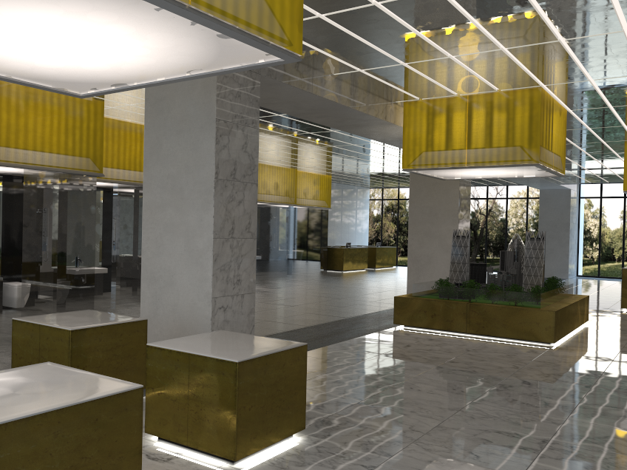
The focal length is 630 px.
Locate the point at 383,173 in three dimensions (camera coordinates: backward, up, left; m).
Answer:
(-38.31, 3.53, -3.80)

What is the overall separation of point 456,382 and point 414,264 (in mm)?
11818

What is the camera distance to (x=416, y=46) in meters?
12.2

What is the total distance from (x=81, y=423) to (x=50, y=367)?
1208 mm

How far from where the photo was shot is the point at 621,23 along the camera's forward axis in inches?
457

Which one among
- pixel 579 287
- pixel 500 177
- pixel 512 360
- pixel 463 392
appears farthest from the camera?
pixel 579 287

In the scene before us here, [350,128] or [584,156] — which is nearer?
[350,128]

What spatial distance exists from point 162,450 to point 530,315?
11.5 metres

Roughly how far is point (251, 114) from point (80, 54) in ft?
19.5

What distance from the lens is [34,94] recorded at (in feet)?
46.5

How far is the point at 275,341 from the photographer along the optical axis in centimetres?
795

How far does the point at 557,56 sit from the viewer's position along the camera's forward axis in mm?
13335

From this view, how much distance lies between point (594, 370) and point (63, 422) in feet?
38.3

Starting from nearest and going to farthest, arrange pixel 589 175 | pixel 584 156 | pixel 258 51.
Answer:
pixel 258 51 → pixel 584 156 → pixel 589 175

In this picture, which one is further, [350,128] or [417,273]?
[417,273]

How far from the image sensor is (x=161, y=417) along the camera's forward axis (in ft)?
23.2

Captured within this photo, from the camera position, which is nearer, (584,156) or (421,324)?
(421,324)

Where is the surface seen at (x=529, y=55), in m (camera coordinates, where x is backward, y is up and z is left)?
(-13.15, 3.35, -3.88)

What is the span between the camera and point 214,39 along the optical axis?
5365 mm

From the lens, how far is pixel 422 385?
11.3 metres

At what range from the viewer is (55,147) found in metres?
14.8

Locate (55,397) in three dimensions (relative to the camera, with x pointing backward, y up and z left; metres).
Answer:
(-4.66, -1.29, 2.00)

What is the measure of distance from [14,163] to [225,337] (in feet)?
28.5
